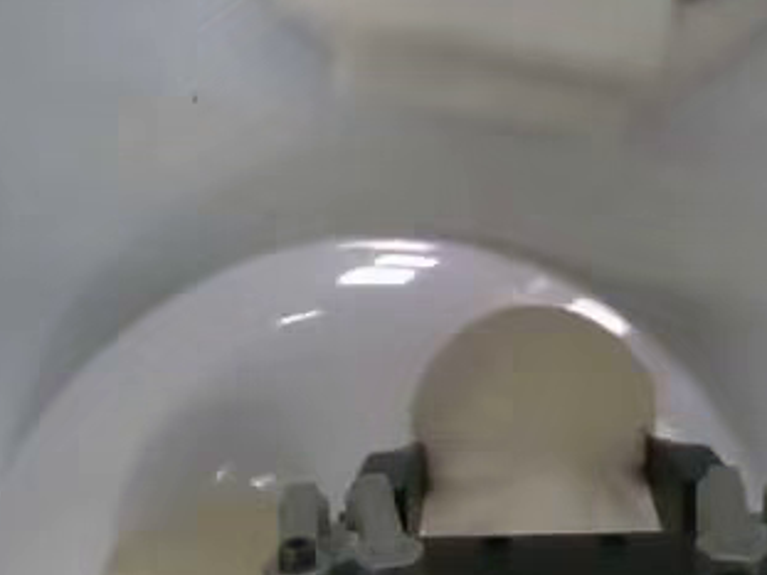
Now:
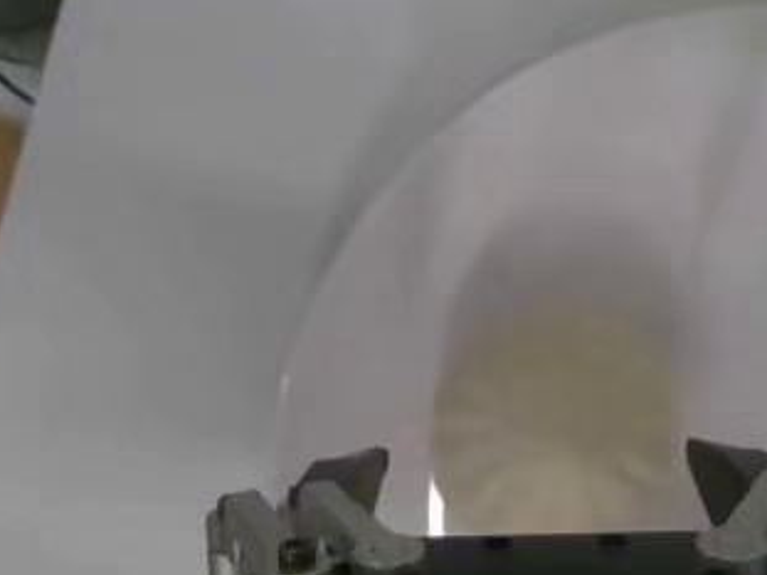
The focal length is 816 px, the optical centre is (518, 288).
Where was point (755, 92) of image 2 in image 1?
[353, 304]
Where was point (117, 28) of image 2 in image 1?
out of view
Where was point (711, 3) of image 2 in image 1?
[327, 223]
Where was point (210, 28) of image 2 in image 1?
out of view
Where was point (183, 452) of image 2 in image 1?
out of view
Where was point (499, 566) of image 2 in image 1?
on the gripper
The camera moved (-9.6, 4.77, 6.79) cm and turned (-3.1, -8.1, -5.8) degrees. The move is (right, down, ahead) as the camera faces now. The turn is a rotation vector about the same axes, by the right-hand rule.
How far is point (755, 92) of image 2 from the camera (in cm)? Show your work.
Match in image 1: (353, 304)
Lens distortion: small
Corrected for the turn = (353, 304) rotated by (3.1, 8.1, 5.8) degrees = (472, 249)
Parallax in x = 472 − 755 = -283 px
Pixels from centre = 472 − 518 = -46 px
Depth = (focal length × move right − pixels from centre × move ahead) / parallax = (816 × (-9.6) − (-46) × 6.79) / (-283) = (-7833.6 − (-312.34)) / (-283) = -7521.26 / (-283) = 26.6 cm
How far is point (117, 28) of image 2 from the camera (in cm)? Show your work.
Match in image 1: out of view, so can't triangulate
Depth by eye ≈ 29.3 cm
